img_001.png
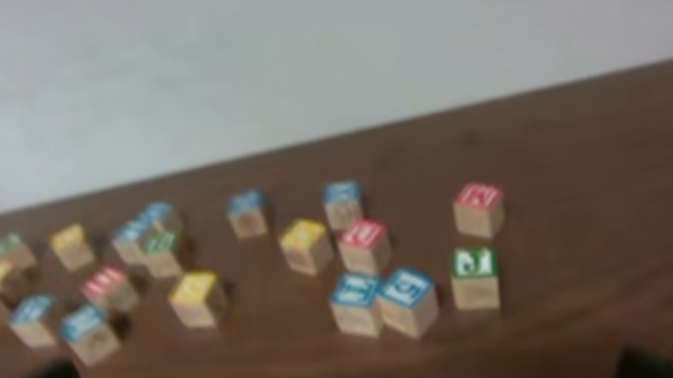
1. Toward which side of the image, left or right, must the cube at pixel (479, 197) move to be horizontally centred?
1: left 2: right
1: left
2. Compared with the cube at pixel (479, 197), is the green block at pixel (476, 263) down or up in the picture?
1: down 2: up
1: down
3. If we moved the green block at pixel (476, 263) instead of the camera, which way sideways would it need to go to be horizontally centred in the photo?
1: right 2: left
2: left
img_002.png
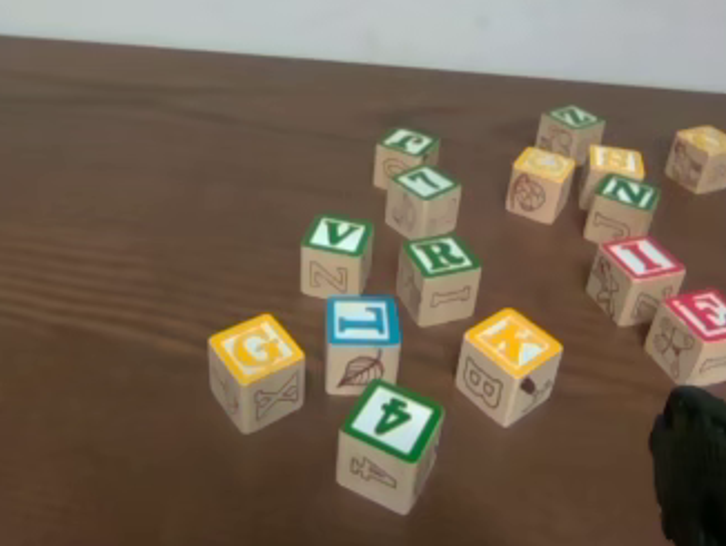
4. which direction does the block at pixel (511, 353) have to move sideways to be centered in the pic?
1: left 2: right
1: left
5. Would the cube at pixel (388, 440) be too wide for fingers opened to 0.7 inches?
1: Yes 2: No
1: Yes
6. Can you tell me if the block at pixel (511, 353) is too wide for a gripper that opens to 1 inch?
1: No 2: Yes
2: Yes
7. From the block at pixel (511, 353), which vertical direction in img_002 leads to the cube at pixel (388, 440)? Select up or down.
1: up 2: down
2: down
